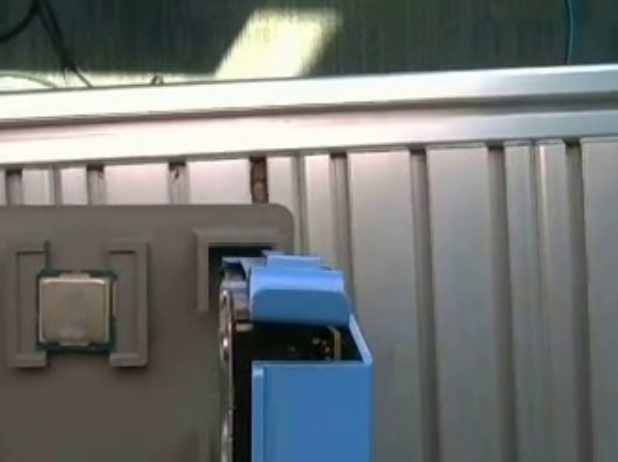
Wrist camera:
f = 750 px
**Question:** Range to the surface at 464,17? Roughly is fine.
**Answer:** Around 126 cm.

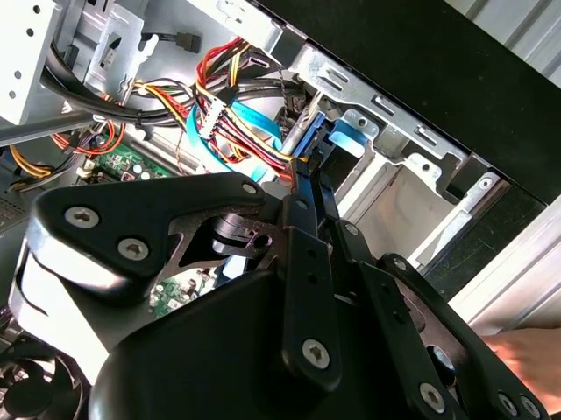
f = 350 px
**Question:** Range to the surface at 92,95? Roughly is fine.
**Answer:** Around 24 cm.

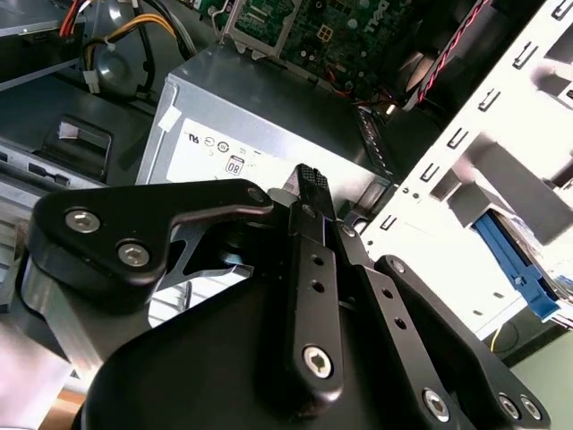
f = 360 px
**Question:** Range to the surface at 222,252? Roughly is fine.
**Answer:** Around 11 cm.

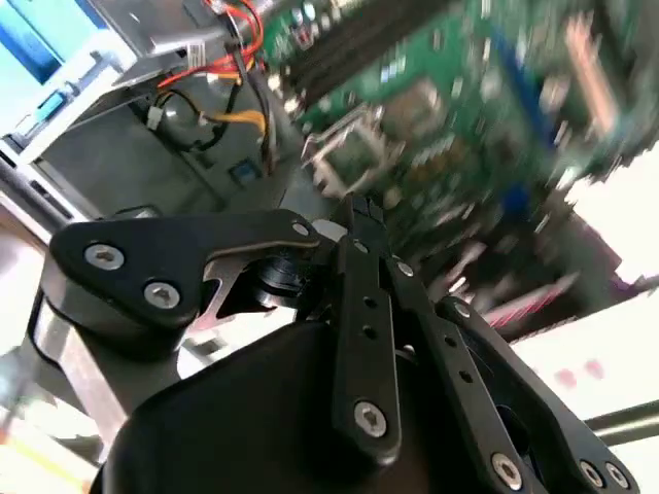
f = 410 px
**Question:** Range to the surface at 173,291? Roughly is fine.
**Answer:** Around 7 cm.

